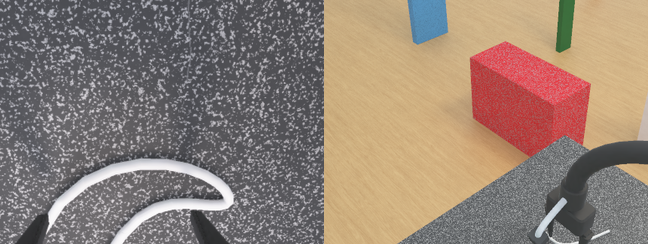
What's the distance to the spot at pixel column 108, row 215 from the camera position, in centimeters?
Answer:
17.0 cm
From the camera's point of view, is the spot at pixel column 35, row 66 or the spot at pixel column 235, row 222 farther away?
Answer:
the spot at pixel column 235, row 222
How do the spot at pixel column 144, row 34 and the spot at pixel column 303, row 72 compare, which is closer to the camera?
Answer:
the spot at pixel column 144, row 34
